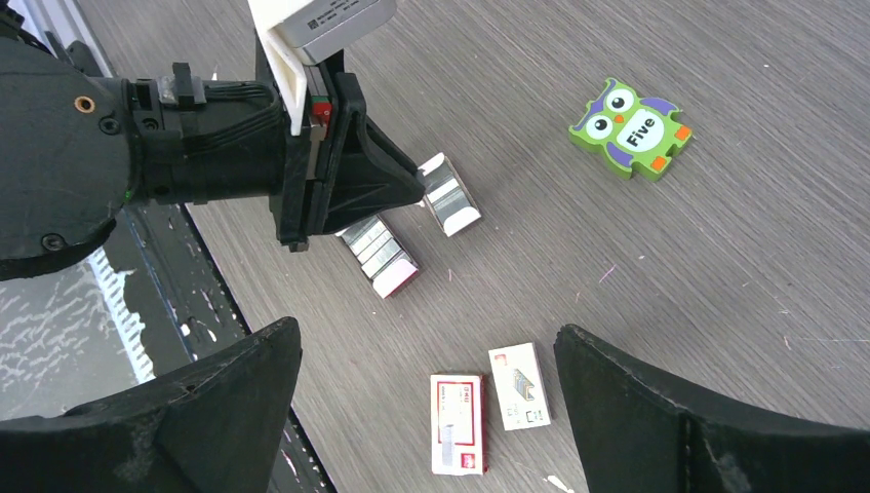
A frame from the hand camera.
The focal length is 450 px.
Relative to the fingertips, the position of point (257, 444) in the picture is lower.
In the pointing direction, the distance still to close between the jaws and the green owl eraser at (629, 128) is 7.0 inches.
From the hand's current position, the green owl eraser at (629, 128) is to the right.
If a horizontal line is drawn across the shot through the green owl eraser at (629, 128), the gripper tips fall below it.
